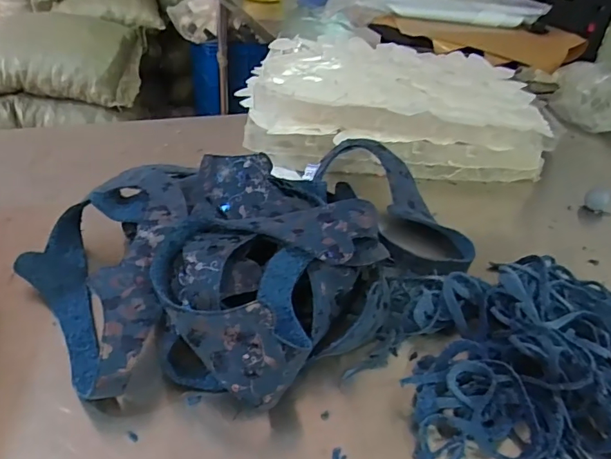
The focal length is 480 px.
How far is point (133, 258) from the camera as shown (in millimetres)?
430

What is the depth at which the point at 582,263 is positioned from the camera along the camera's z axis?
63.1cm

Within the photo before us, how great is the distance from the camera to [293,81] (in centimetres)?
75.3

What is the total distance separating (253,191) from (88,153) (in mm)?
397

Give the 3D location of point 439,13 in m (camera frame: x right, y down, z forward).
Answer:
(0.329, -0.529, 1.175)

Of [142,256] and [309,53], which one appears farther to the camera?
[309,53]

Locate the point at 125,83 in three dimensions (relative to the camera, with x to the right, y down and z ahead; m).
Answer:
(-0.887, -0.718, 2.356)

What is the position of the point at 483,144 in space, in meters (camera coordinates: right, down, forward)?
(0.270, -0.128, 0.724)

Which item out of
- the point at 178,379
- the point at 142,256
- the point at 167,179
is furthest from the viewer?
the point at 167,179

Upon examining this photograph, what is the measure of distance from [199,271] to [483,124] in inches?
19.78

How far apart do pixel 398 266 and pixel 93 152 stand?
0.504m

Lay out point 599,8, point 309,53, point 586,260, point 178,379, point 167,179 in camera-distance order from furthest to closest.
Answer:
1. point 599,8
2. point 309,53
3. point 586,260
4. point 167,179
5. point 178,379

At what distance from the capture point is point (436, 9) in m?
1.195

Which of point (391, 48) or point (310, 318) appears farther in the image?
point (391, 48)

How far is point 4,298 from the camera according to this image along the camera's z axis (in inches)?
18.31

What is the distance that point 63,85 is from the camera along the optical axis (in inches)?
85.65

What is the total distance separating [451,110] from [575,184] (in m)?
0.487

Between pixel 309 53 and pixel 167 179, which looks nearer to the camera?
pixel 167 179

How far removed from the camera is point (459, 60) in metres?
1.008

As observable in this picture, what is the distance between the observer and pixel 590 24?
1299 millimetres

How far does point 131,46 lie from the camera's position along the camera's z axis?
256.1cm

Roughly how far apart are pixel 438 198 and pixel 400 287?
285mm

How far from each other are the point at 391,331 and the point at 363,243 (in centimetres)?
9.0
